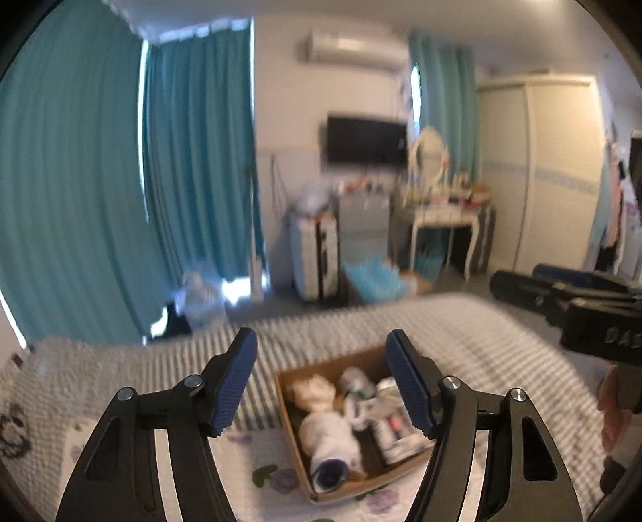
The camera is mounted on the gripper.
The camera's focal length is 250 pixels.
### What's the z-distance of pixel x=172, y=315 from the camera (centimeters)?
169.6 cm.

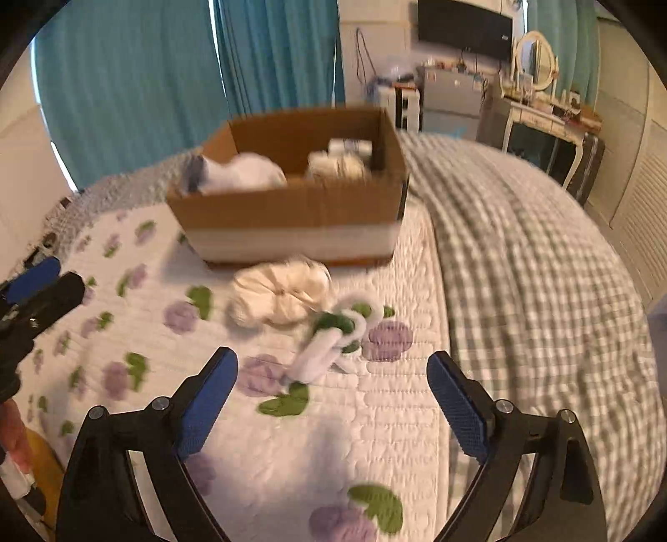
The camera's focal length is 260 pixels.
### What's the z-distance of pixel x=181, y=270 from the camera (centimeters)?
28.8 cm.

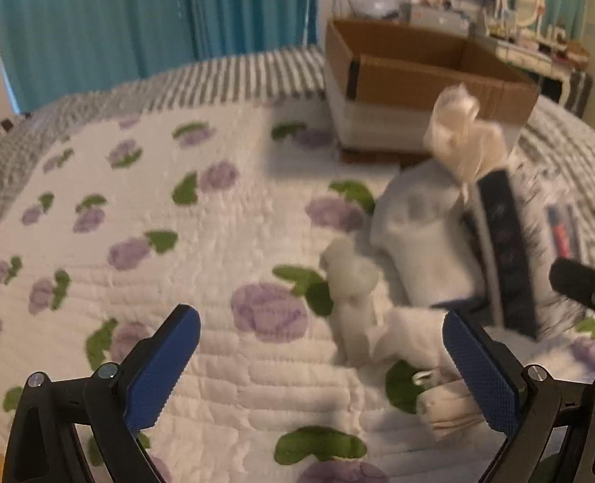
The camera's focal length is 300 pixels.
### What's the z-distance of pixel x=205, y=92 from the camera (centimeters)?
39.8 cm.

